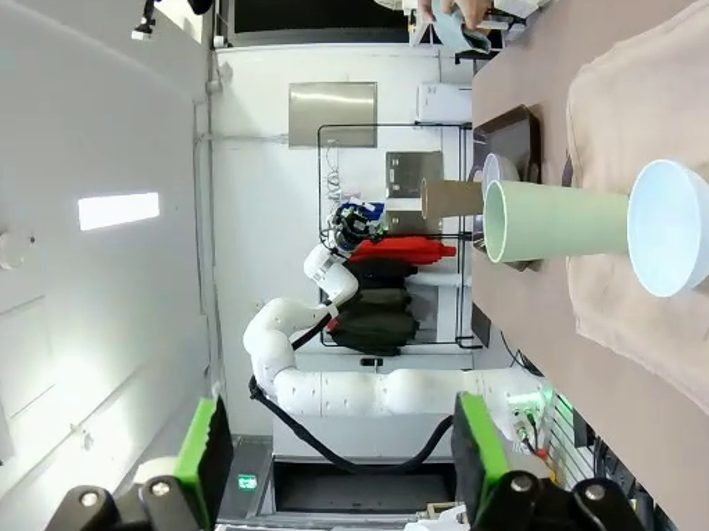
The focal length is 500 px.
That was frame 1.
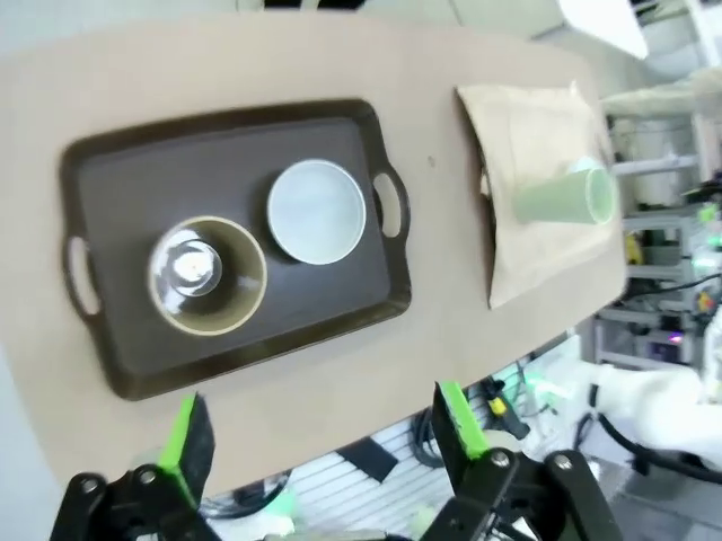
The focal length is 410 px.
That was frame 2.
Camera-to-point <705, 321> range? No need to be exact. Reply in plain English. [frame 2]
About 1680 mm.

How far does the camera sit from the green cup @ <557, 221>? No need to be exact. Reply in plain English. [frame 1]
About 473 mm.

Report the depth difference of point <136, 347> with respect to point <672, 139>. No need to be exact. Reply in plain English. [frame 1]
That's about 2699 mm.

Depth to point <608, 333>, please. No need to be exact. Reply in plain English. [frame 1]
Approximately 535 mm.

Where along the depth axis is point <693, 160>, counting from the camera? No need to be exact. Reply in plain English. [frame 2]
It's roughly 1600 mm from the lens.

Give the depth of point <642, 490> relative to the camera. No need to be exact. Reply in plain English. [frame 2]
2727 mm.

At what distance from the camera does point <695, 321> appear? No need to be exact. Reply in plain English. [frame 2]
Estimated at 1695 mm.

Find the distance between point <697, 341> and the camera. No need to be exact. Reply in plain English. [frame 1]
356 mm.

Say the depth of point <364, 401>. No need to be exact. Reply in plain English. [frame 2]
543 mm.

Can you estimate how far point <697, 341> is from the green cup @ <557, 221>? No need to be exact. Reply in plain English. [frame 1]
Close to 182 mm.

